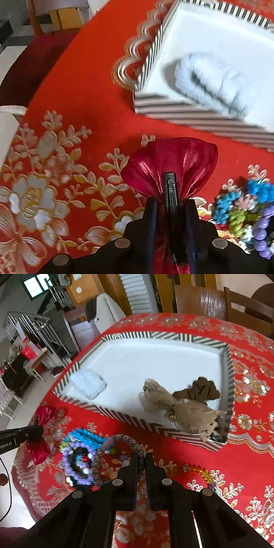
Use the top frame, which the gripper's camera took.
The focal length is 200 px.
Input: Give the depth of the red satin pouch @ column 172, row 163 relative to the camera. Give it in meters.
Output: I'd say 0.120 meters.
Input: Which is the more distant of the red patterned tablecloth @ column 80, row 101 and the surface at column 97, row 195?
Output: The red patterned tablecloth @ column 80, row 101 sits farther back.
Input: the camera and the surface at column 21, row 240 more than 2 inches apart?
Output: yes
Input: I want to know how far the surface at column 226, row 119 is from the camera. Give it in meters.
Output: The depth is 0.149 meters.
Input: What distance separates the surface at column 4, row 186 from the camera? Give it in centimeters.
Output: Close to 15.9 centimeters.
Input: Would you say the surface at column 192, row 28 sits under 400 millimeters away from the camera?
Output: yes
